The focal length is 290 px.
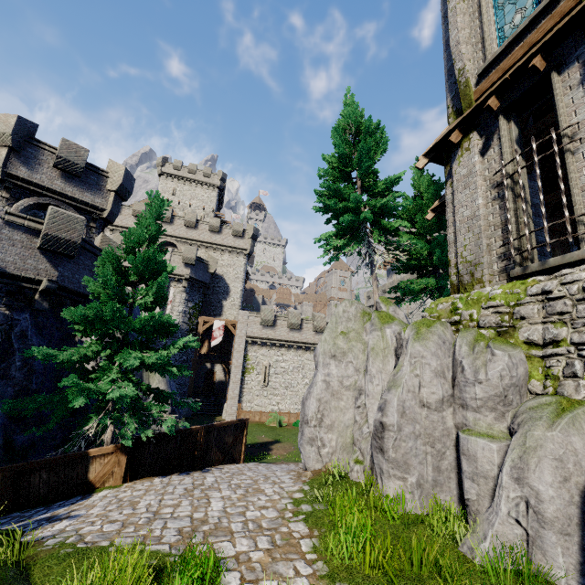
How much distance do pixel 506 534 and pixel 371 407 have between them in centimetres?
408

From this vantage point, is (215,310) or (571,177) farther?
(215,310)

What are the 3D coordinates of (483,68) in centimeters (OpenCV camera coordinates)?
(614, -719, 938)

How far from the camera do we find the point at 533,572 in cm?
392

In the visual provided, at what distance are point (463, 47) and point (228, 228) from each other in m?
32.1

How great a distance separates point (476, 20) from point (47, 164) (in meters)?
21.5

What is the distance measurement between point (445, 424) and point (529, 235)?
5328 millimetres

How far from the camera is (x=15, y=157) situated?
51.3 ft

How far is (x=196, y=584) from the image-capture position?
3.43m

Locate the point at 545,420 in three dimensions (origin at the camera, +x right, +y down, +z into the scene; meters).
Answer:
(4.28, 2.17, 4.95)

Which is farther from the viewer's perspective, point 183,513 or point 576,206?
point 576,206

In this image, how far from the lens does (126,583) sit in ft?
11.0

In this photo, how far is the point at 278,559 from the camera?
13.9ft

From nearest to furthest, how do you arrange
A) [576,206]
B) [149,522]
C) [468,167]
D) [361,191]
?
[149,522]
[576,206]
[468,167]
[361,191]

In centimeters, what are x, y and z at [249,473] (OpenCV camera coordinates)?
(-148, 614, 995)

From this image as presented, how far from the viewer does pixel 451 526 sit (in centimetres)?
514

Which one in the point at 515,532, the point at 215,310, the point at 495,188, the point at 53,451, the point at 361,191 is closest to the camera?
the point at 515,532

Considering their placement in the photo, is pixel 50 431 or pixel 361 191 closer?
pixel 50 431

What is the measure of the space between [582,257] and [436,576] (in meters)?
6.52

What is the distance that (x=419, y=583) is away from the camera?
3.91 meters

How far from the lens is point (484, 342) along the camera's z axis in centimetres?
679

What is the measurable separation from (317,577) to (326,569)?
8.5 inches

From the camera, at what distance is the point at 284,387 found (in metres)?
31.0
